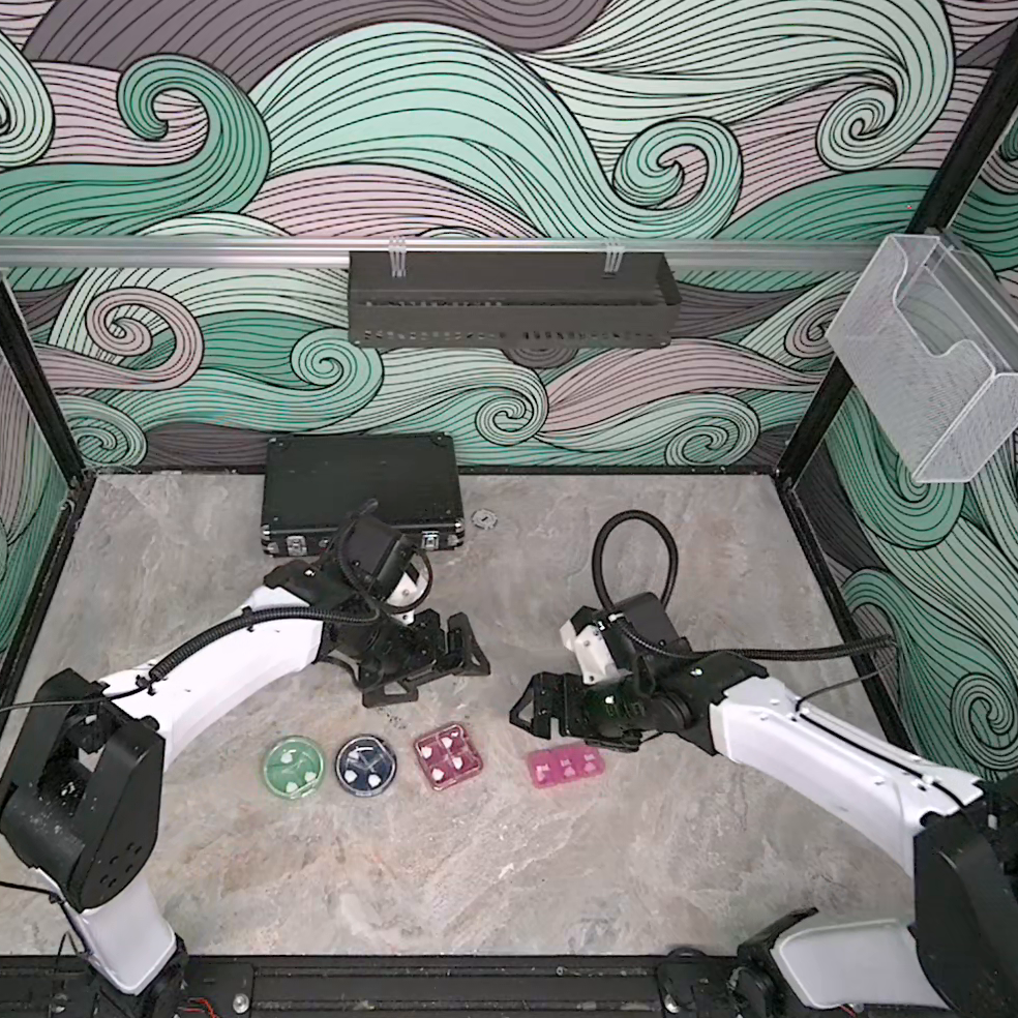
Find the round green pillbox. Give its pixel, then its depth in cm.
(294, 766), 90.3 cm
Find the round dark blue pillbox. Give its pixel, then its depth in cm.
(363, 766), 90.4 cm
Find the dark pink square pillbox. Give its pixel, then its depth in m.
(447, 755), 0.911 m
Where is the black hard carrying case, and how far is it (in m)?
(403, 486), 1.154 m
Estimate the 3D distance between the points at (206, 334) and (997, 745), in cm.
112.5
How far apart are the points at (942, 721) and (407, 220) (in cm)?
92.4
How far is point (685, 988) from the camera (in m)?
0.751
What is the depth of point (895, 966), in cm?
51.5
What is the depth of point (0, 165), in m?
0.901
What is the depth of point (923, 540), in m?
0.974
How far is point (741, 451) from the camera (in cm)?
126.3
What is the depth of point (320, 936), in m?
0.795
